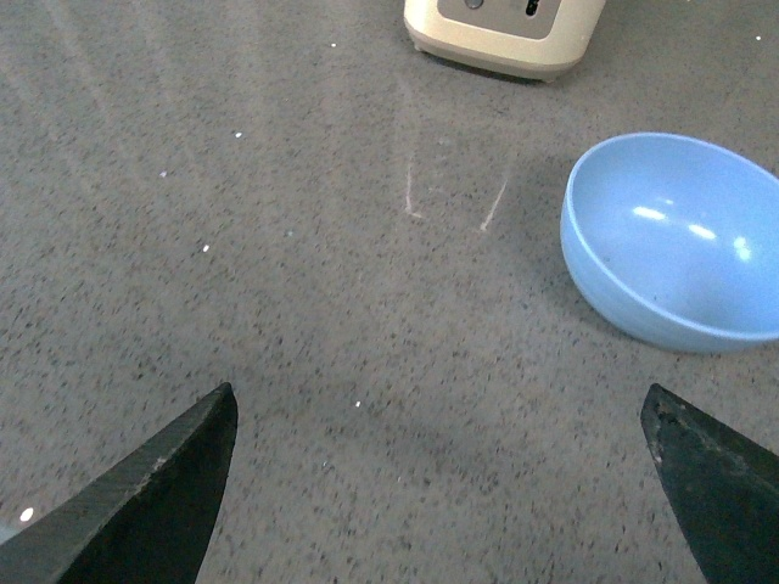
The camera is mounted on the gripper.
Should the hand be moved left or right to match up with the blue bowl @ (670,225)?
right
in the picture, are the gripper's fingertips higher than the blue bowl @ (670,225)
no
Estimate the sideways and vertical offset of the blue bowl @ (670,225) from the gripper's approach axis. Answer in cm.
right 16.7 and down 4.1
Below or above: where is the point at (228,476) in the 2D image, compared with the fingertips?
below
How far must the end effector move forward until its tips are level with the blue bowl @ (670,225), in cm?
20.6
